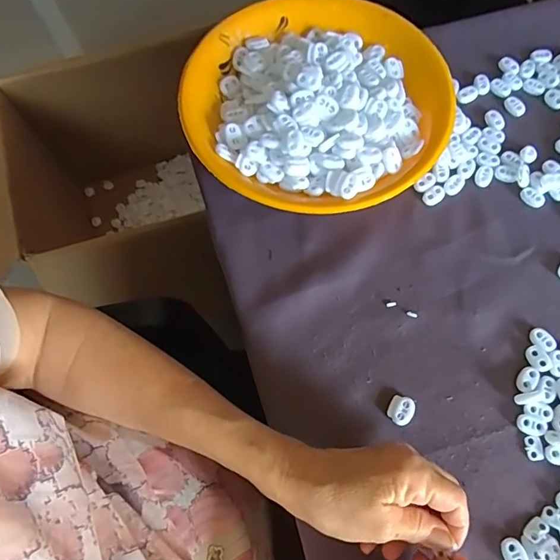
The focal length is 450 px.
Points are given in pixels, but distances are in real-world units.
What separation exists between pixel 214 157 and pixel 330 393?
22.3 cm

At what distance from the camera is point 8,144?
38.38 inches

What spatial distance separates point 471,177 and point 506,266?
0.10 meters

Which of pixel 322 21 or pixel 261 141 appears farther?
pixel 322 21

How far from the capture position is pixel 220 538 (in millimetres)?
302

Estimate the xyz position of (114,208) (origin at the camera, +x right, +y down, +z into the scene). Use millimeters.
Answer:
(-376, -160, 1100)

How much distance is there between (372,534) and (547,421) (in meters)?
0.18

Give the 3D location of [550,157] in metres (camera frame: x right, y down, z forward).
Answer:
(0.263, -0.119, 0.424)

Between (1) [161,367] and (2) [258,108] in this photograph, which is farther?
(2) [258,108]

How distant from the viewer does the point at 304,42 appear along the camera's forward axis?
1.523ft

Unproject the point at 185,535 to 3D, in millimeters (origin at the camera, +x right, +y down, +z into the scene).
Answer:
(-62, 170, 288)

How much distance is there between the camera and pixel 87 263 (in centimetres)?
72.0

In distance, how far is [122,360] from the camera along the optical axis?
1.016ft

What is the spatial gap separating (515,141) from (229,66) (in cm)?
29.1

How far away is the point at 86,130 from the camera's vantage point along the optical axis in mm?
978

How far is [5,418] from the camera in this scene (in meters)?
0.22

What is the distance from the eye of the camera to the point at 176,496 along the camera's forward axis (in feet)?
0.98

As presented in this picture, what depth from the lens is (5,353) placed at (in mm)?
274

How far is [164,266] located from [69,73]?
15.41 inches

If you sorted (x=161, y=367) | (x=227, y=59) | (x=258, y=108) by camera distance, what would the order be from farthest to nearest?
1. (x=227, y=59)
2. (x=258, y=108)
3. (x=161, y=367)

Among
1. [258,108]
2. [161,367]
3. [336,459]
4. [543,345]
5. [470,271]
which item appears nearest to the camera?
[336,459]

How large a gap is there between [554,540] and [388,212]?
29.3 cm

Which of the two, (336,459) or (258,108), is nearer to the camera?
(336,459)
